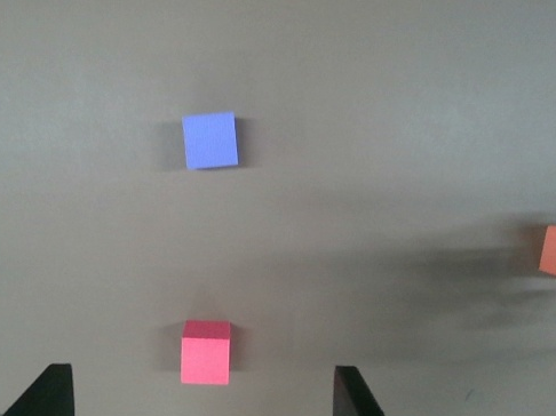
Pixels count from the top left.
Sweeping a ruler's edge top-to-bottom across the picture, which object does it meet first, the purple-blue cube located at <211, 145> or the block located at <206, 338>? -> the purple-blue cube
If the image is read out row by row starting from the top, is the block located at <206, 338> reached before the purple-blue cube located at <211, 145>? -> no
